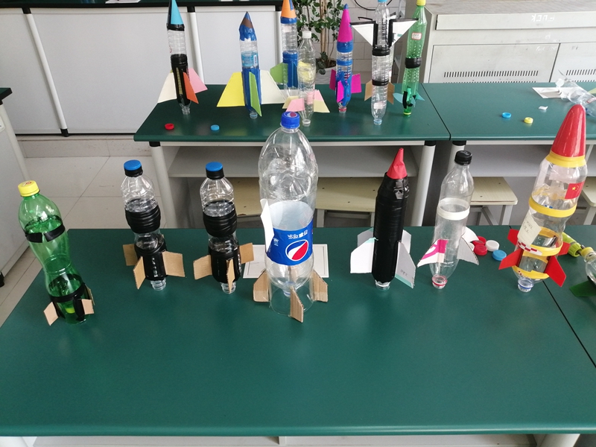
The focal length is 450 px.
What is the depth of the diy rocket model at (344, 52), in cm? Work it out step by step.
Endpoints: (346, 4), (340, 112)
True span ≈ 40.7 cm
Apparent span = √((346 - 340)² + (112 - 4)²) = 108 px
Distance = focal length · true span / apparent span = 450 · 40.7 / 108 = 169.6 cm
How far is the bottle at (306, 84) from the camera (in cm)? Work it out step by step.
Endpoints: (306, 30), (306, 126)
True span ≈ 34.6 cm
Apparent span = 126 - 30 = 96 px
Distance = focal length · true span / apparent span = 450 · 34.6 / 96 = 162.2 cm
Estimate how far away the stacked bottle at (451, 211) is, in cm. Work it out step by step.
Endpoints: (464, 150), (437, 288)
True span ≈ 27.4 cm
Apparent span = √((464 - 437)² + (288 - 150)²) = 141 px
Distance = focal length · true span / apparent span = 450 · 27.4 / 141 = 87.4 cm
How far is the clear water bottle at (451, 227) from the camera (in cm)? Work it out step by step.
Endpoints: (465, 150), (436, 288)
True span ≈ 27.4 cm
Apparent span = √((465 - 436)² + (288 - 150)²) = 141 px
Distance = focal length · true span / apparent span = 450 · 27.4 / 141 = 87.4 cm
